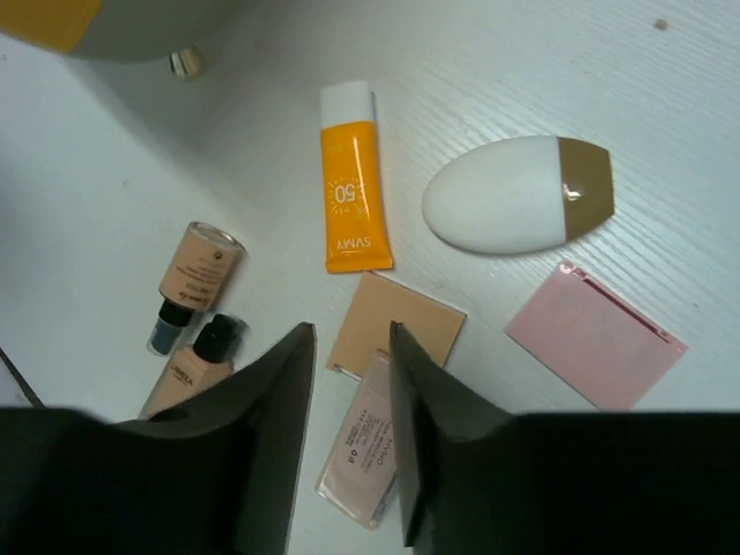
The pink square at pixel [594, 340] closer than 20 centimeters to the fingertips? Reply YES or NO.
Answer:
YES
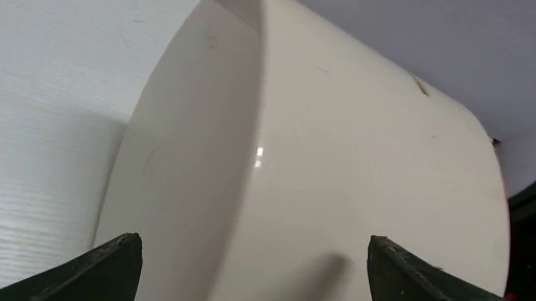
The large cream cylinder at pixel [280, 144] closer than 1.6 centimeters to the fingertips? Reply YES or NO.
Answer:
NO
